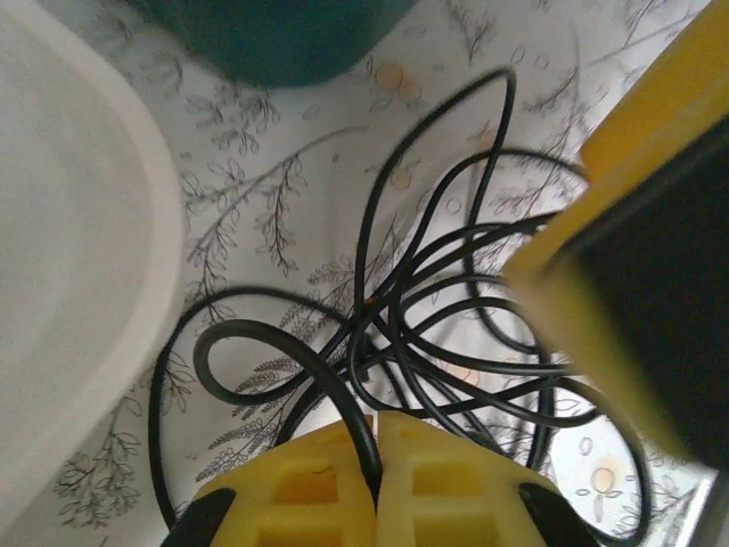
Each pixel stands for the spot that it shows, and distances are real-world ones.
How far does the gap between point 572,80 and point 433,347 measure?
0.134m

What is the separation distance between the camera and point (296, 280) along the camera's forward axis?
15.5 cm

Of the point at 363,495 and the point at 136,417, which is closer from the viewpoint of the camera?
the point at 363,495

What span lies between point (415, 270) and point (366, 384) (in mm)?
43

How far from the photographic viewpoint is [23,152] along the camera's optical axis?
14.1 centimetres

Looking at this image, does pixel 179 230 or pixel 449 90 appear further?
pixel 449 90

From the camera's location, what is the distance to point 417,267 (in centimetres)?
15.5

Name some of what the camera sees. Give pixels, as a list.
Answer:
- black cables [456,302]

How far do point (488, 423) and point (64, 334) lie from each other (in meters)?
0.144

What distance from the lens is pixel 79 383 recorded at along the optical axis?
81mm

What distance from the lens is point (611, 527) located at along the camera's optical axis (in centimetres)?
16.2

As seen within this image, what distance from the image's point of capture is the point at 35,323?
0.445ft

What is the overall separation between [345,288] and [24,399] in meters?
0.104

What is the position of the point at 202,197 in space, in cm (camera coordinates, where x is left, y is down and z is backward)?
(5.8, -2.7, -15.3)

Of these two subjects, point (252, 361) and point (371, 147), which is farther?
point (371, 147)

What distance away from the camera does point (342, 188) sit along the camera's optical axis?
0.536ft

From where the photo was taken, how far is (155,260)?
85 mm

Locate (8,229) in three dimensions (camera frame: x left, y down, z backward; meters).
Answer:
(0.113, -0.014, -0.138)
